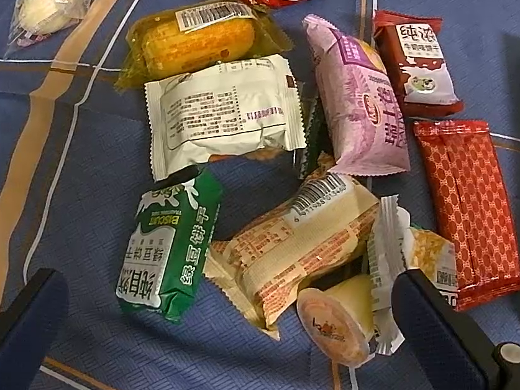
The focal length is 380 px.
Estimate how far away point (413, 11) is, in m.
0.263
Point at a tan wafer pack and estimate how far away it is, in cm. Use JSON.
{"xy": [321, 227], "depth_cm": 17.0}
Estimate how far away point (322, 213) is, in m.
0.173
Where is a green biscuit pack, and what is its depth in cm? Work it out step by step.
Pixel: (176, 219)
Edge pixels: (152, 310), (184, 182)
Apparent size = √((184 − 152)² + (310 − 182)²) = 132 px
Physical size ≈ 6.2 cm
Depth = focal length × physical size ÷ apparent size = 380 × 6.2 ÷ 132 = 17.8 cm
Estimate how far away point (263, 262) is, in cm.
16.5
